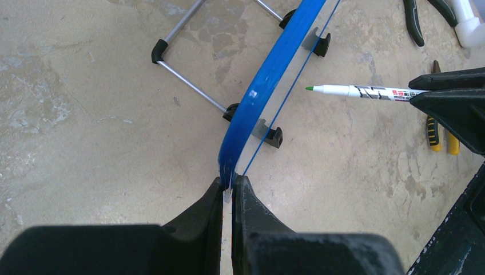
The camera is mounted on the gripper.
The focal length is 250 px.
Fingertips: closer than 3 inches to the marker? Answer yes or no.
no
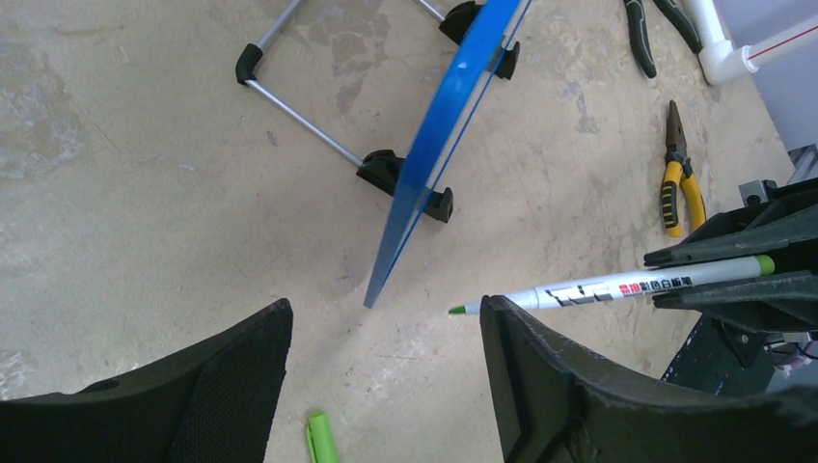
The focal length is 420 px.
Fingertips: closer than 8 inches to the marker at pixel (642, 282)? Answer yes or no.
yes
